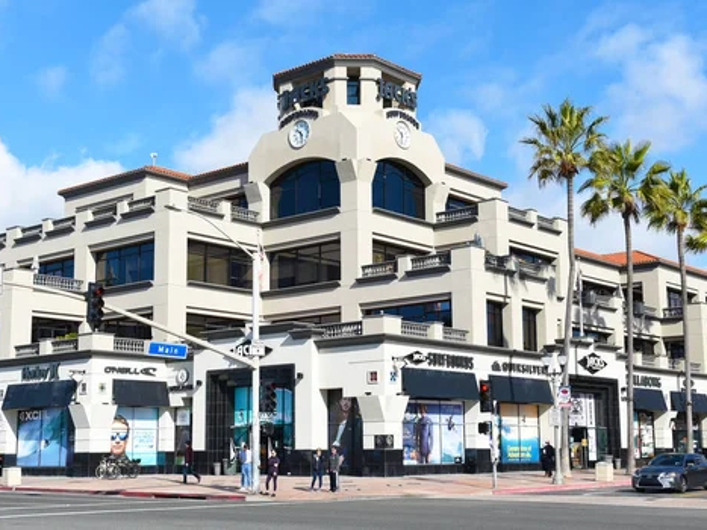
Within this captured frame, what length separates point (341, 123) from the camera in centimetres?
5701

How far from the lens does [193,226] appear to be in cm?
5664

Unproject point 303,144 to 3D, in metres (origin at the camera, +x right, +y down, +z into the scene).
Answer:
(-2.85, -6.88, 58.46)

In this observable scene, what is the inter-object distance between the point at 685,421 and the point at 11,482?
41989 mm

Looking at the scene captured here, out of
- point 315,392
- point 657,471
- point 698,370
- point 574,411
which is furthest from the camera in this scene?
point 698,370

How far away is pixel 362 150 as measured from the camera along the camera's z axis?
185ft

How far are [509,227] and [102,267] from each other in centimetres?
2393

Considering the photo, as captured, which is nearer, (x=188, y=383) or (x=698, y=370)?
(x=188, y=383)

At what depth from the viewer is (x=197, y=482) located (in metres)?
43.2

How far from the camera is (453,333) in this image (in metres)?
49.3

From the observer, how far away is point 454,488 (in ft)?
130

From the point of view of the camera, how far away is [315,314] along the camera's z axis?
57.0 metres

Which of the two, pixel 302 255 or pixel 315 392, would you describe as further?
pixel 302 255

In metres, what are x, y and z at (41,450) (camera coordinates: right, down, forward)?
(-16.32, 9.70, 53.63)

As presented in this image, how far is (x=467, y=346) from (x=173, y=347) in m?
16.2

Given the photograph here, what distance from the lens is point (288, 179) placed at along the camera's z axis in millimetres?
60096

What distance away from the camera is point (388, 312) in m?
53.9

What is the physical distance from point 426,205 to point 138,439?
70.3 ft

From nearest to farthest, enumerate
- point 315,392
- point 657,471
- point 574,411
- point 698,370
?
point 657,471 → point 315,392 → point 574,411 → point 698,370

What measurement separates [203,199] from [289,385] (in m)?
14.8

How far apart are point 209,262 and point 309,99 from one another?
1128 centimetres

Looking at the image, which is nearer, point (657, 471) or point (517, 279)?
point (657, 471)

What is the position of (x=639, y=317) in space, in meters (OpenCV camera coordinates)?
(19.27, 3.52, 68.72)
